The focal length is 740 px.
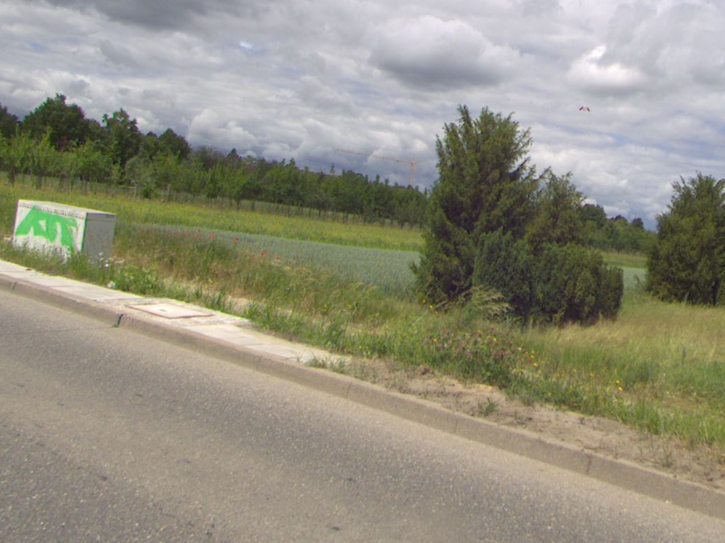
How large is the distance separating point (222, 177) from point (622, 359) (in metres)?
65.3

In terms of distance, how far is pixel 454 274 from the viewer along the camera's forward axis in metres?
18.4

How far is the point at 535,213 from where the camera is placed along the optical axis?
763 inches

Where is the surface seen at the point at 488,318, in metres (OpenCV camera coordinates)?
(2.89, 1.03, 16.67)

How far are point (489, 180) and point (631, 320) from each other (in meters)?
5.88

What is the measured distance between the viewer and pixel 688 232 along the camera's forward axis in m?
28.1

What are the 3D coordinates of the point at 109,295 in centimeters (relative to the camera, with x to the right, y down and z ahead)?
(-271, 22, 888)

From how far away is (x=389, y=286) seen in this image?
2082cm

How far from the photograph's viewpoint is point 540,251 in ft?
62.4

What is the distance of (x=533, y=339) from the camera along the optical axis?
14.0 metres

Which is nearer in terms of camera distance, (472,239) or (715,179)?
(472,239)

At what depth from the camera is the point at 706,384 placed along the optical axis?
1198 cm

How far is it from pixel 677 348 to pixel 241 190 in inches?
2360

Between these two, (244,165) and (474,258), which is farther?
(244,165)

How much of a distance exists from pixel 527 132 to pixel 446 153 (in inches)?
93.0

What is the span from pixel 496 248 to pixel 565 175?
6.45m

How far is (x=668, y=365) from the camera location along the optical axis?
14565 millimetres

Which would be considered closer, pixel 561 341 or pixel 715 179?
pixel 561 341

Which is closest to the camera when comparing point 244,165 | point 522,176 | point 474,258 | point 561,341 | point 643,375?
point 643,375

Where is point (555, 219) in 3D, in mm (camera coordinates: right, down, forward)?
(5839, -1509, 21720)

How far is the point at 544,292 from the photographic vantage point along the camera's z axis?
60.5 feet

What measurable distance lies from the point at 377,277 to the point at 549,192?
230 inches

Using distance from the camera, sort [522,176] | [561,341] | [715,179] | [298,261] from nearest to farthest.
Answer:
[561,341]
[522,176]
[298,261]
[715,179]
